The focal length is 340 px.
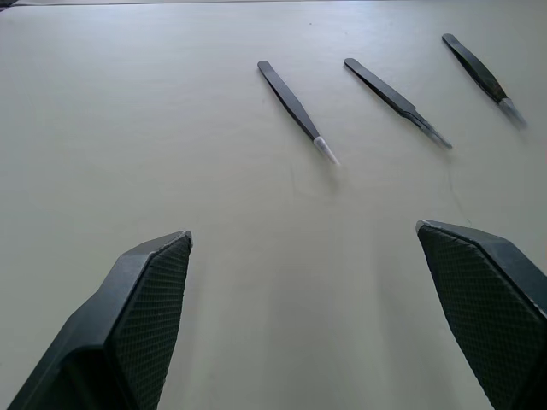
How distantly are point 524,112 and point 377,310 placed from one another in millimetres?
155

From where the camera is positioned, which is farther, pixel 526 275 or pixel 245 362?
pixel 245 362

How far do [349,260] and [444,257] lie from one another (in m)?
0.05

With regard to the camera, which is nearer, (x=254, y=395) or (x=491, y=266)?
(x=491, y=266)

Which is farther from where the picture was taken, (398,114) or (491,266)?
(398,114)

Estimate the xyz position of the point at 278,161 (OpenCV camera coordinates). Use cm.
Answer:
(0.2, -2.1, 16.6)

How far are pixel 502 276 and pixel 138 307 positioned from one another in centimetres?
7.0

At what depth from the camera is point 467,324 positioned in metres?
0.08

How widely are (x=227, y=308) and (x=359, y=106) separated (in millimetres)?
136

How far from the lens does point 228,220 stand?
0.468 feet

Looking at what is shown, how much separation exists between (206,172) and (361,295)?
0.292 ft

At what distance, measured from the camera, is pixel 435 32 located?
0.25m

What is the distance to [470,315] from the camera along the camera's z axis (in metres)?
0.07

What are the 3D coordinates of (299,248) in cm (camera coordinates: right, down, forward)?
(1.1, 1.7, 13.5)

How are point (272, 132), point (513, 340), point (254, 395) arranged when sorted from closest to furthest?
point (513, 340) → point (254, 395) → point (272, 132)

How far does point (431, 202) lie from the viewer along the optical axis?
14.8cm

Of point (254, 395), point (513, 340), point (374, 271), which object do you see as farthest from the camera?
point (374, 271)

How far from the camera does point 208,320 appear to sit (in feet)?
0.37

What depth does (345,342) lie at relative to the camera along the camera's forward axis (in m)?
0.11

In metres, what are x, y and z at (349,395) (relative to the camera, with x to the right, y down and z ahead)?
(0.023, 0.058, 0.100)

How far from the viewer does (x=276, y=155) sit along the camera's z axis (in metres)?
0.17

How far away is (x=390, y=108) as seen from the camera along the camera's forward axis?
0.631 feet
